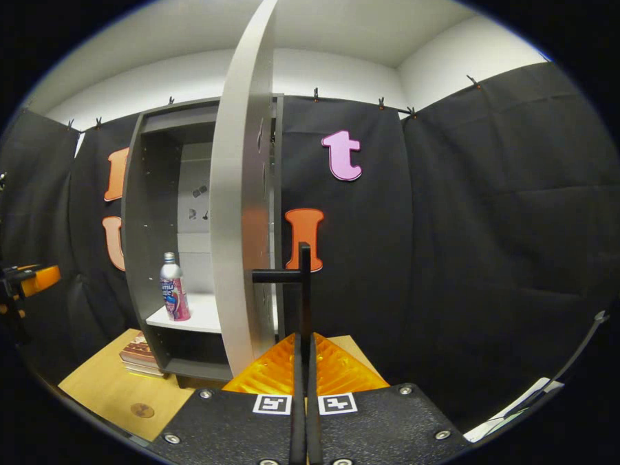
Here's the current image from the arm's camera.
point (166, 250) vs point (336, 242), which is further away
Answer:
point (336, 242)
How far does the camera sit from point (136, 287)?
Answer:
44.5 cm
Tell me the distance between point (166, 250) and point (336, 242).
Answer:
73.1 cm
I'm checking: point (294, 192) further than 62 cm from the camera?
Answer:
yes
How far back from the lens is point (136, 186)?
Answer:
46.3 cm
